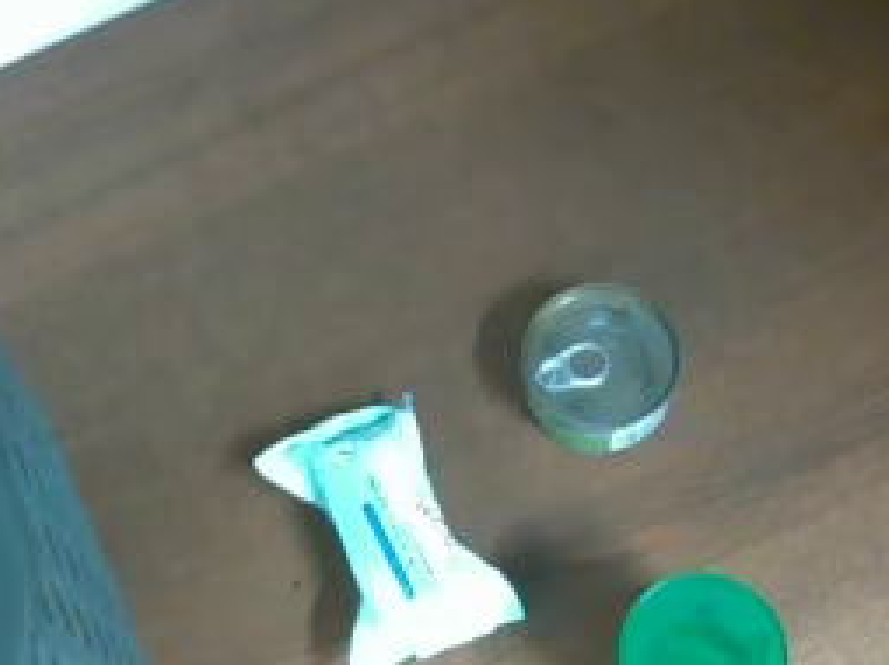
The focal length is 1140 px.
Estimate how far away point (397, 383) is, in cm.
57.8
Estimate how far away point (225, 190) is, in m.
0.618
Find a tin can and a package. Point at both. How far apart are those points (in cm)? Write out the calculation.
Tin can: pixel (600, 355), depth ≈ 54.2 cm
Package: pixel (351, 463), depth ≈ 52.5 cm
Offset in the image plane ≈ 12.8 cm
Depth offset = 54.2 - 52.5 = 1.7 cm
Straight-line distance = sqrt(offset in the image plane^2 + depth offset^2) = sqrt(12.8^2 + 1.7^2) = 12.9 cm
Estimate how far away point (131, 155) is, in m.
0.628
